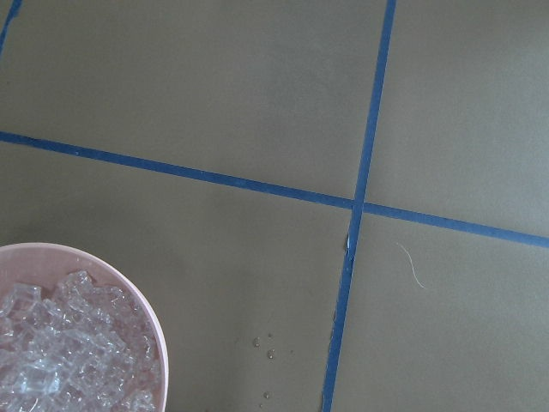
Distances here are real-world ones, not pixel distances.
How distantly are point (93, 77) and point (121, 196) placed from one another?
0.437 feet

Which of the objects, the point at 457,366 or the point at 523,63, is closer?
the point at 457,366

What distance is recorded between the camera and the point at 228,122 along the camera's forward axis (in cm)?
41.2

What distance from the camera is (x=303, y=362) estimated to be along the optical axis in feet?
1.22

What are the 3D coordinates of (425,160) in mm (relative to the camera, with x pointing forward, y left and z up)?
(410, -155, 46)

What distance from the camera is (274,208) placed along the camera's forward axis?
0.40 m

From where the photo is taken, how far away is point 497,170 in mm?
410

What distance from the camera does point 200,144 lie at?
407mm

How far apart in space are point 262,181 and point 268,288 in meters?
0.11

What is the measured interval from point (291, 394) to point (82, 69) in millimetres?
389

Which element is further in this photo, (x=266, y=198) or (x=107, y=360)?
(x=266, y=198)

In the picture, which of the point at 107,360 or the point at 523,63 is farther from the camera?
the point at 523,63

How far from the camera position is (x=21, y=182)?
396 millimetres

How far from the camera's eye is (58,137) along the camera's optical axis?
1.328ft

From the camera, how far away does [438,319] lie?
0.38 m

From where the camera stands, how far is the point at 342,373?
0.37 metres

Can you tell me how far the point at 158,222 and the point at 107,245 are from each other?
0.05 metres

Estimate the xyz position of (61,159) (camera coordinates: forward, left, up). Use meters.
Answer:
(0.401, 0.217, 0.046)

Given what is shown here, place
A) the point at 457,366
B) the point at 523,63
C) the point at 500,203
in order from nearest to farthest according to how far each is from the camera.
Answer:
the point at 457,366 < the point at 500,203 < the point at 523,63

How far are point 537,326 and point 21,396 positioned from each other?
45.7 cm

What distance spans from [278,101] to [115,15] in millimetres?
203

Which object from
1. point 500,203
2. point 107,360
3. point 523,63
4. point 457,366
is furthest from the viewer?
point 523,63

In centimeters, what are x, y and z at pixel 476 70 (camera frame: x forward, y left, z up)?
(43.0, -21.8, 14.5)
